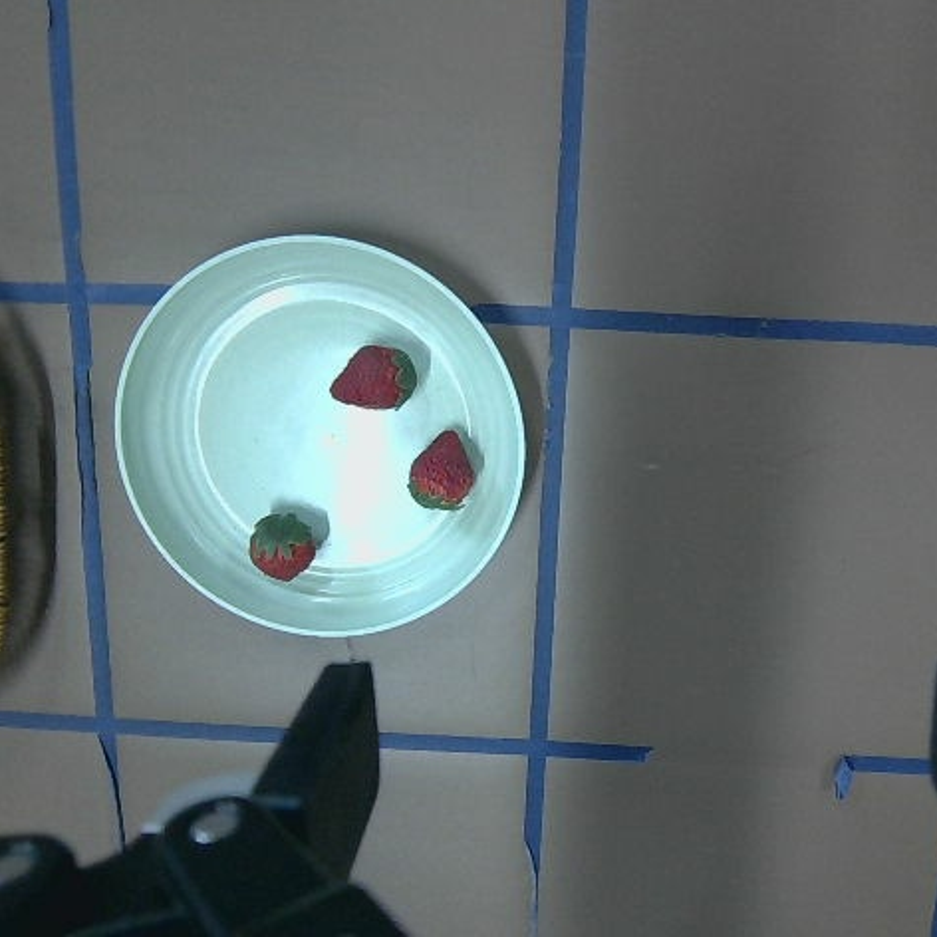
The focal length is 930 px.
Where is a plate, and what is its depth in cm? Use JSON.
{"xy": [233, 431], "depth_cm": 46.4}
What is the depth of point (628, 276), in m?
0.449
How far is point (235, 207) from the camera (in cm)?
44.3
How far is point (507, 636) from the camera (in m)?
0.494
